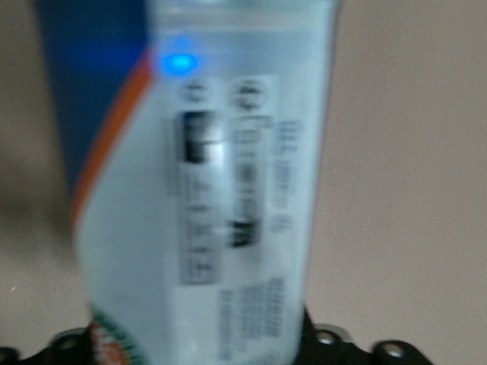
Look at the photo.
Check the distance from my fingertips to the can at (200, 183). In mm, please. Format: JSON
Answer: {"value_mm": 103}
